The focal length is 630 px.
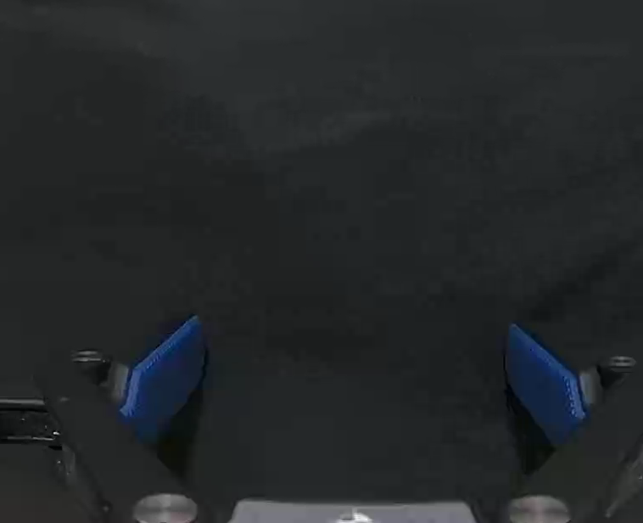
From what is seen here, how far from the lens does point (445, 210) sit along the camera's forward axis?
171 millimetres

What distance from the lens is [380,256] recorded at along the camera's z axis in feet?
0.55

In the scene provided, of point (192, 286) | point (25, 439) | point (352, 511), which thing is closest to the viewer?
point (352, 511)

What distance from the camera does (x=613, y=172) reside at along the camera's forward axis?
0.17m

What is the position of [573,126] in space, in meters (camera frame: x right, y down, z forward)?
(0.078, -0.041, 0.182)

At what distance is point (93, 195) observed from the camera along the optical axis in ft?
0.58

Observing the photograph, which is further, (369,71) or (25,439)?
(369,71)

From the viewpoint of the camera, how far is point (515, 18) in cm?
20.5

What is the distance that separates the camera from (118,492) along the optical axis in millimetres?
67

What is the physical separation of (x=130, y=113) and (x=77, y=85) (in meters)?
0.03

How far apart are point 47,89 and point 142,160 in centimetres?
4.9

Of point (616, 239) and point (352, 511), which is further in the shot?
point (616, 239)

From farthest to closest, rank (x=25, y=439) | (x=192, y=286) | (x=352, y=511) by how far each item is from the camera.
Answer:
1. (x=192, y=286)
2. (x=25, y=439)
3. (x=352, y=511)

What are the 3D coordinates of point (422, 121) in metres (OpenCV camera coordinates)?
(0.030, -0.042, 0.185)

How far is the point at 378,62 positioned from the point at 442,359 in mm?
99

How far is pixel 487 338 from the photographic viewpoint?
154mm

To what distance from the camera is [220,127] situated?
0.19m

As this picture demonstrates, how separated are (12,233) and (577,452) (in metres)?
0.16

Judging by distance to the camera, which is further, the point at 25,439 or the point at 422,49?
the point at 422,49

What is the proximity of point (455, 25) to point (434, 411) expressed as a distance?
0.13m

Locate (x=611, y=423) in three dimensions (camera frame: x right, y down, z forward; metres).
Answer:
(0.039, 0.023, 0.079)

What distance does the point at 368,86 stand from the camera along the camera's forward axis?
19.1 centimetres
